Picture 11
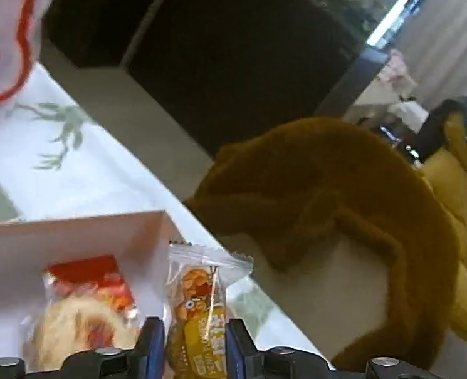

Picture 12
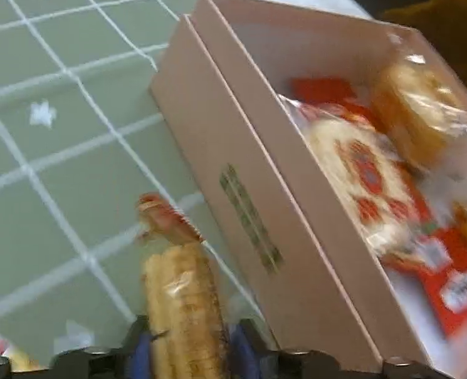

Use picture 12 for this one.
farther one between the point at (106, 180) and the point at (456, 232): point at (456, 232)
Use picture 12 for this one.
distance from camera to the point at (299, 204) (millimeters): 175
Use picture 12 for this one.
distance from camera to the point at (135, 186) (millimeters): 210
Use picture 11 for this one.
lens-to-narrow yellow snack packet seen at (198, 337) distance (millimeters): 133
